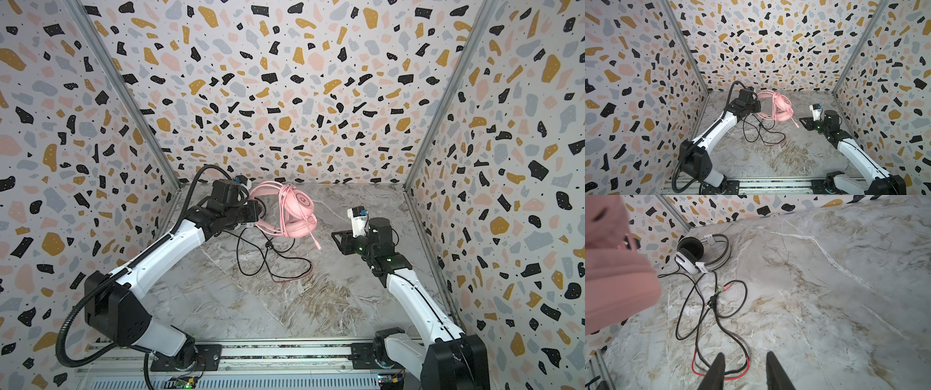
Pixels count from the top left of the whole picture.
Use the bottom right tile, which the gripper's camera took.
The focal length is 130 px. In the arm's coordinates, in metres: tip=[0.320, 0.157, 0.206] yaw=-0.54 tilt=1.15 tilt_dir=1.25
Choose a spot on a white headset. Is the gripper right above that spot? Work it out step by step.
White headset: at (692, 259)
Going straight down, the gripper lands at: (788, 374)
Gap right in the image ≈ -0.255 m
Gap up in the image ≈ 0.324 m
Image right, in the arm's axes = (cos(yaw), sin(yaw)) = (cos(-0.54), sin(-0.54)) = (0.858, -0.514)
Image up, in the arm's axes = (-sin(yaw), cos(yaw)) = (0.514, 0.858)
Move = gap right · image right + gap up · image up = -0.255 · (0.858, -0.514) + 0.324 · (0.514, 0.858) = (-0.052, 0.409) m
New position = tip + move = (0.320, 0.157) + (-0.052, 0.409) = (0.268, 0.566) m
Distance to move = √((-0.052)² + 0.409²) = 0.412 m
Lined up (within 0.02 m)? 0.412 ≥ 0.02, so no
